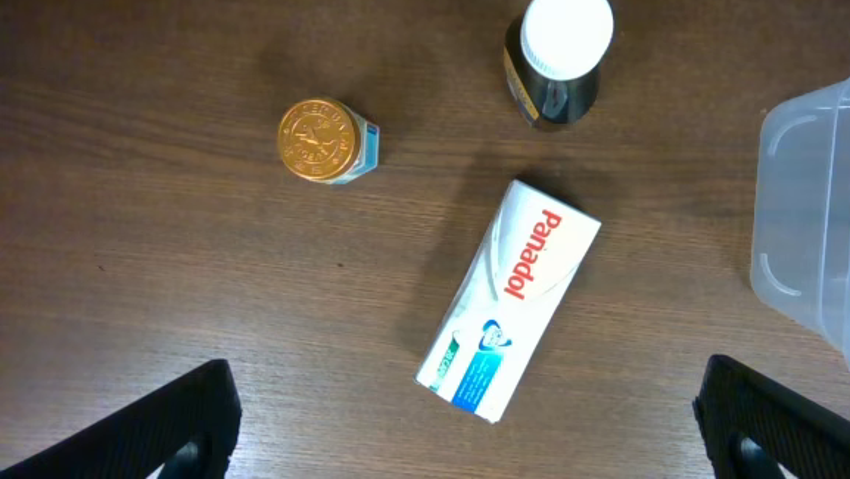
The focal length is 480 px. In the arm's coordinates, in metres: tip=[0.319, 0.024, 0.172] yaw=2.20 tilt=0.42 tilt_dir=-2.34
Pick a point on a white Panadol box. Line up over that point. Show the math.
White Panadol box: at (513, 299)
Where the gripper would land: (493, 267)
Offset right in the picture: about 0.010 m
Offset up in the picture: about -0.016 m
Picture right, in the arm's axes = (cos(yaw), sin(yaw)) = (cos(2.20), sin(2.20)) = (-0.589, 0.808)
Picture up, in the arm's axes = (-sin(yaw), cos(yaw)) = (-0.808, -0.589)
Move = offset right * picture right + offset up * picture up = 0.010 * (-0.589, 0.808) + (-0.016) * (-0.808, -0.589) = (0.007, 0.018) m
New position = tip + move = (0.319, 0.024) + (0.007, 0.018) = (0.326, 0.042) m
Distance to move = sqrt(0.007^2 + 0.018^2) = 0.019 m
Lined up already (within 0.02 m)? 0.019 < 0.02, so yes
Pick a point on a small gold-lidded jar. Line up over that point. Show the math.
Small gold-lidded jar: at (323, 142)
Where the gripper would land: (493, 267)
Offset right in the picture: about -0.081 m
Offset up in the picture: about 0.062 m
Picture right, in the arm's axes = (cos(yaw), sin(yaw)) = (cos(2.20), sin(2.20)) = (-0.589, 0.808)
Picture up, in the arm's axes = (-sin(yaw), cos(yaw)) = (-0.808, -0.589)
Move = offset right * picture right + offset up * picture up = -0.081 * (-0.589, 0.808) + 0.062 * (-0.808, -0.589) = (-0.002, -0.102) m
New position = tip + move = (0.319, 0.024) + (-0.002, -0.102) = (0.317, -0.078) m
Distance to move = sqrt((-0.002)^2 + (-0.102)^2) = 0.102 m
Lined up already (within 0.02 m)? 0.102 >= 0.02, so no
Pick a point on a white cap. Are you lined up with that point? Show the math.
White cap: at (559, 55)
Where the gripper would land: (493, 267)
Offset right in the picture: about 0.024 m
Offset up in the picture: about 0.086 m
Picture right, in the arm's axes = (cos(yaw), sin(yaw)) = (cos(2.20), sin(2.20)) = (-0.589, 0.808)
Picture up, in the arm's axes = (-sin(yaw), cos(yaw)) = (-0.808, -0.589)
Move = offset right * picture right + offset up * picture up = 0.024 * (-0.589, 0.808) + 0.086 * (-0.808, -0.589) = (-0.084, -0.031) m
New position = tip + move = (0.319, 0.024) + (-0.084, -0.031) = (0.235, -0.007) m
Distance to move = sqrt((-0.084)^2 + (-0.031)^2) = 0.090 m
Lined up (within 0.02 m)? 0.090 >= 0.02, so no
